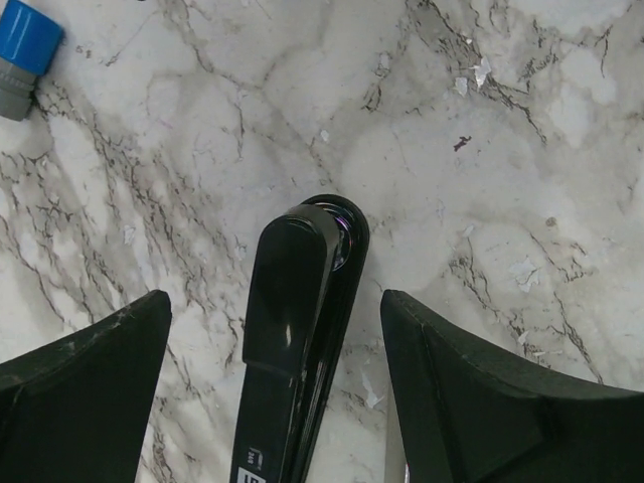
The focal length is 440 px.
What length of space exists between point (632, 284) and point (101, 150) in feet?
0.91

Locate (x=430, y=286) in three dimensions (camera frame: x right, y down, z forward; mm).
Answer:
(51, 21, 212)

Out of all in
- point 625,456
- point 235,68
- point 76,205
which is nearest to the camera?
point 625,456

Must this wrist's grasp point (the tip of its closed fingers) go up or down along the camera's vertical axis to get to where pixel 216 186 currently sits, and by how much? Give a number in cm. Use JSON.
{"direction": "up", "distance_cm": 5.0}

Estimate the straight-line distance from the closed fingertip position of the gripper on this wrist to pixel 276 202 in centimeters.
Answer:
8.7

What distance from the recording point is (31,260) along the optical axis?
257 millimetres

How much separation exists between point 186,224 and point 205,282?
3.3 centimetres

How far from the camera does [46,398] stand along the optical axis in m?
0.07

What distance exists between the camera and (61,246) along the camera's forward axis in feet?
0.83

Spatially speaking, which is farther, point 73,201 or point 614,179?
point 73,201

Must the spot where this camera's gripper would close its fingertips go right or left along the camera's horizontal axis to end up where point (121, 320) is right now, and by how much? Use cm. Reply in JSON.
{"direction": "left", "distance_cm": 3.6}

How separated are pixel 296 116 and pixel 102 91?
0.12 m

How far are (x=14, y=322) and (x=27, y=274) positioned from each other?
33mm

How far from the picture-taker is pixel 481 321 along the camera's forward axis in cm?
20.8

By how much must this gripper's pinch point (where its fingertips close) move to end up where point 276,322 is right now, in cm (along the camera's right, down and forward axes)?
(-0.3, 1.1, 2.0)

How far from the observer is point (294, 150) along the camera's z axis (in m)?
0.22

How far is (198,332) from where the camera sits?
0.24 meters

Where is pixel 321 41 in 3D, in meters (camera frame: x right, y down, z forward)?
(-0.001, -0.099, 0.218)

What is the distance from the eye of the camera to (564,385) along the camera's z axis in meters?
0.07

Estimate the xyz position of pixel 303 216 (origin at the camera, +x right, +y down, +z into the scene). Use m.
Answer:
(-0.007, -0.009, 0.162)

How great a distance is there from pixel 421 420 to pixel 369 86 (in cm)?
16.0

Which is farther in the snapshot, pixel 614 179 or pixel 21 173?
pixel 21 173

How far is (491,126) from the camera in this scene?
0.20 metres

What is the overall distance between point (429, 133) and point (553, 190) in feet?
0.20

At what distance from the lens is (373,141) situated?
21.4 cm

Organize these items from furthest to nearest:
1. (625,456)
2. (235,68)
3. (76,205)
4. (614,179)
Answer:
1. (76,205)
2. (235,68)
3. (614,179)
4. (625,456)

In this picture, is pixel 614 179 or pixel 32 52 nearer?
pixel 614 179
